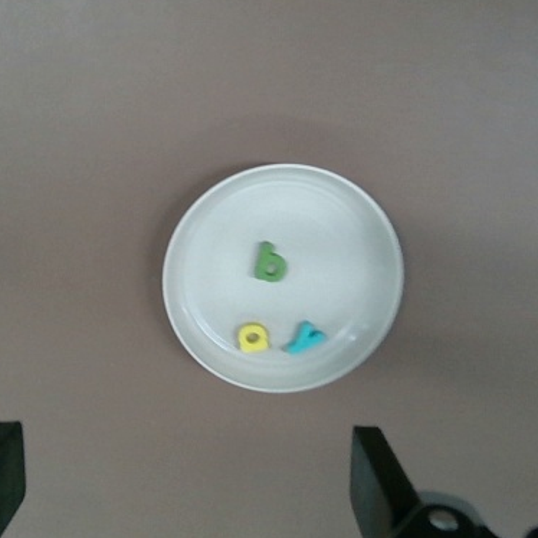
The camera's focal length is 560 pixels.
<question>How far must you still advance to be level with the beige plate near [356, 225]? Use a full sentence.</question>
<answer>Counting only the direction the gripper points, the beige plate near [356, 225] is ahead of the jaw tips by 308 millimeters.</answer>
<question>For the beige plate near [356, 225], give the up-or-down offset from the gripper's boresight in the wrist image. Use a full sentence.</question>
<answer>The TCP, moving up or down in the tool frame to center on the beige plate near [356, 225], needs to go 33 millimeters up.</answer>
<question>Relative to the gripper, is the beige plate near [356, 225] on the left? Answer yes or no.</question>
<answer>no</answer>
